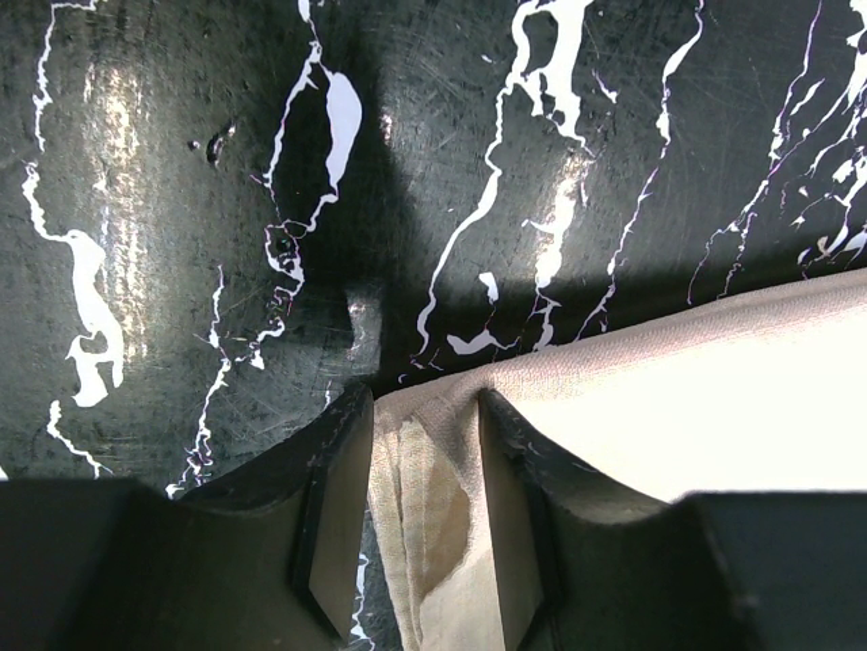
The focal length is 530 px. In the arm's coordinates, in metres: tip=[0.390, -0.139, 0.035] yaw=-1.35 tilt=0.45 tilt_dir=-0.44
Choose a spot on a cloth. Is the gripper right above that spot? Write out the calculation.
Cloth: pixel (733, 393)
Where the gripper would land: (408, 356)
Error right in the picture ≈ 0.121 m
Error up in the picture ≈ -0.026 m
Picture right, in the arm's axes = (cos(yaw), sin(yaw)) = (cos(-1.35), sin(-1.35)) = (0.219, -0.976)
Picture up, in the arm's axes = (-sin(yaw), cos(yaw)) = (0.976, 0.219)
Move = error right × picture right + error up × picture up = 0.121 × (0.219, -0.976) + (-0.026) × (0.976, 0.219) = (0.001, -0.124) m
Goal = tip + move = (0.390, -0.139) + (0.001, -0.124) = (0.391, -0.263) m
Length of the move = √(0.001² + (-0.124)²) = 0.124 m
Lined up (within 0.02 m)? 0.124 ≥ 0.02, so no
